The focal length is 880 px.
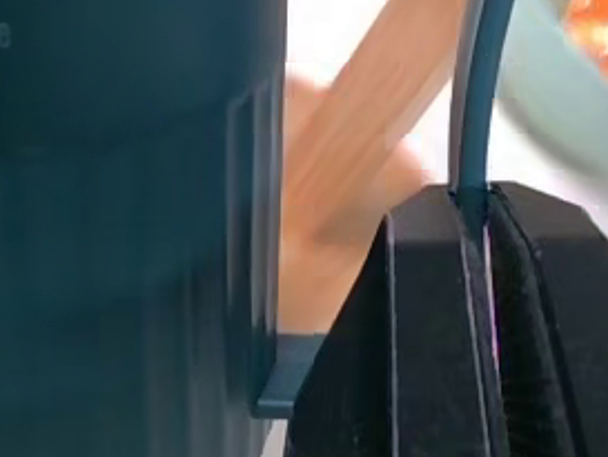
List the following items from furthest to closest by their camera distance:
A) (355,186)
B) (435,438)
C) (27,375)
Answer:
(355,186), (27,375), (435,438)

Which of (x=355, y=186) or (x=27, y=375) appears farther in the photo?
(x=355, y=186)

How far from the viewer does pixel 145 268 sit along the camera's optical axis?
3.46 inches

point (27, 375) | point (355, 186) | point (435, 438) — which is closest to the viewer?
point (435, 438)

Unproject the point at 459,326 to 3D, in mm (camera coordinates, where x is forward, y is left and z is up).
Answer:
(70, -12, -8)

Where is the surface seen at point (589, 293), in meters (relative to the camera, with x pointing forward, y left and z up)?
(0.072, -0.024, -0.005)

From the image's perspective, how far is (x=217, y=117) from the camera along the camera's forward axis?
0.09 metres

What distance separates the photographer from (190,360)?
96mm

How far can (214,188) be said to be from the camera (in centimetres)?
9.1

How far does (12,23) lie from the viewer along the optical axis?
7.1cm

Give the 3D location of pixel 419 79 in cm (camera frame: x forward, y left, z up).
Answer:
(22.2, -3.0, 3.8)

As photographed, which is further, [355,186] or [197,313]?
[355,186]

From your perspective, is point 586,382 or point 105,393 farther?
point 105,393

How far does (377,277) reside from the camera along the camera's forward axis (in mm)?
82

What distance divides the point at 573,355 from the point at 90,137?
4.4cm

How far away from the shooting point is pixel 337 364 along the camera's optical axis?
0.235 ft

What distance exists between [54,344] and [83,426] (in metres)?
0.01

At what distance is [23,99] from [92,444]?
38 mm

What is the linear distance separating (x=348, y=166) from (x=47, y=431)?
0.16 meters

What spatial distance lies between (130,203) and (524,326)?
1.48 inches

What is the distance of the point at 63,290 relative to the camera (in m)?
0.08

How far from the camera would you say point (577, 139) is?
39.2 centimetres
